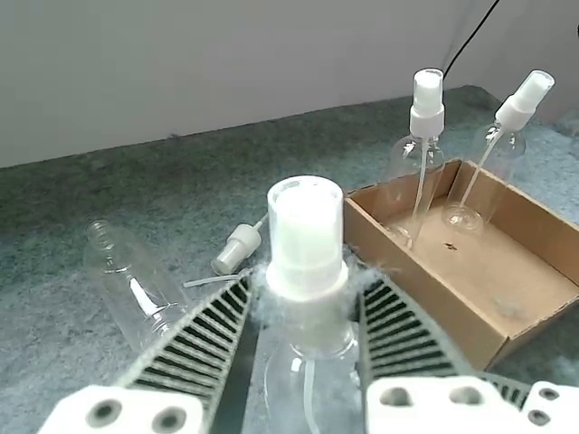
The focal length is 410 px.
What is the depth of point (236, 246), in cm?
31.5
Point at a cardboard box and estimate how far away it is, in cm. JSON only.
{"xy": [493, 288], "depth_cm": 33.1}
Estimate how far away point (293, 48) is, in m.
0.48
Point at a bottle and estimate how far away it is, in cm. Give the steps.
Position in the image: (146, 303)
Edge pixels: (103, 299), (152, 257)
Size in the image = √((152 - 103)² + (299 - 257)²) = 65 px
Actual size ≈ 4.7 cm
Distance = focal length × actual size / size in the image = 410 × 4.7 / 65 = 29.6 cm
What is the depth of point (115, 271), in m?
0.30
